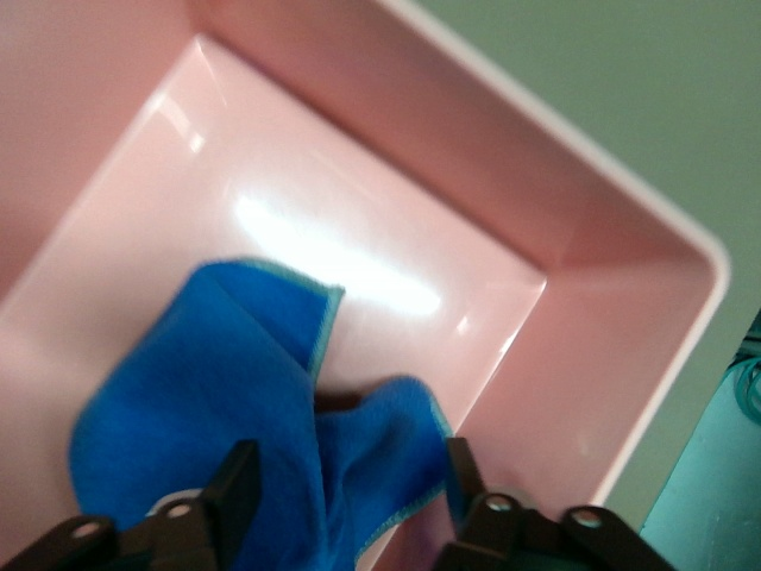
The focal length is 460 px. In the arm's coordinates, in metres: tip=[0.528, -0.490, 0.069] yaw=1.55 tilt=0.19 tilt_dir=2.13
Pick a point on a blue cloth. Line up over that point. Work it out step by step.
Blue cloth: pixel (222, 371)
Spot straight below the gripper: (347, 434)
Error right in the picture ≈ -0.048 m
Error up in the picture ≈ 0.028 m
Picture right, in the arm's axes = (cos(yaw), sin(yaw)) = (cos(1.55), sin(1.55)) = (0.021, 1.000)
Picture up, in the arm's axes = (-sin(yaw), cos(yaw)) = (-1.000, 0.021)
Move = error right · picture right + error up · picture up = -0.048 · (0.021, 1.000) + 0.028 · (-1.000, 0.021) = (-0.029, -0.047) m
Goal = tip + move = (0.528, -0.490) + (-0.029, -0.047) = (0.499, -0.537) m
Length of the move = √((-0.029)² + (-0.047)²) = 0.055 m
Lined up to begin with (within 0.02 m)? 0.055 ≥ 0.02, so no
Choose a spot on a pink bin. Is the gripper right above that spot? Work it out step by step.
Pink bin: pixel (331, 139)
Spot straight below the gripper: (347, 434)
Error right in the picture ≈ -0.003 m
Error up in the picture ≈ 0.134 m
Picture right, in the arm's axes = (cos(yaw), sin(yaw)) = (cos(1.55), sin(1.55)) = (0.021, 1.000)
Picture up, in the arm's axes = (-sin(yaw), cos(yaw)) = (-1.000, 0.021)
Move = error right · picture right + error up · picture up = -0.003 · (0.021, 1.000) + 0.134 · (-1.000, 0.021) = (-0.134, 0.000) m
Goal = tip + move = (0.528, -0.490) + (-0.134, 0.000) = (0.394, -0.490) m
Length of the move = √((-0.134)² + 0.000²) = 0.134 m
Lined up (within 0.02 m)? 0.134 ≥ 0.02, so no
